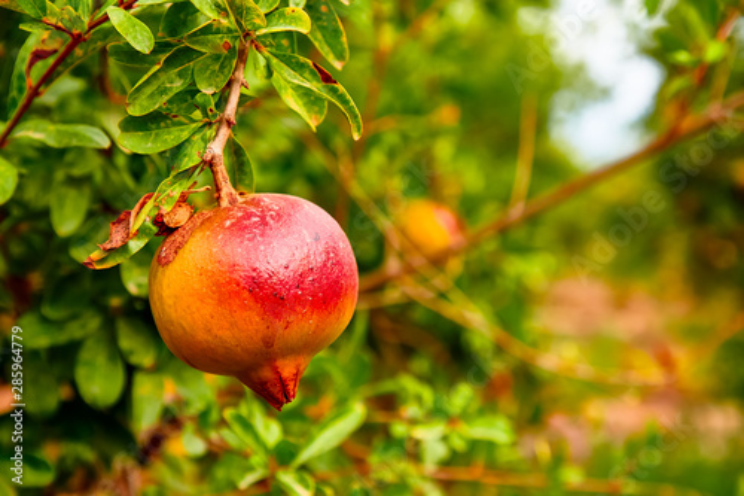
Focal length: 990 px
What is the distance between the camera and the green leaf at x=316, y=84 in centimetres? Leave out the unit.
37.3
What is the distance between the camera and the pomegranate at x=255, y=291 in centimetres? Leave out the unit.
35.1
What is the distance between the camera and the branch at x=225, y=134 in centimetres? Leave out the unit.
35.9
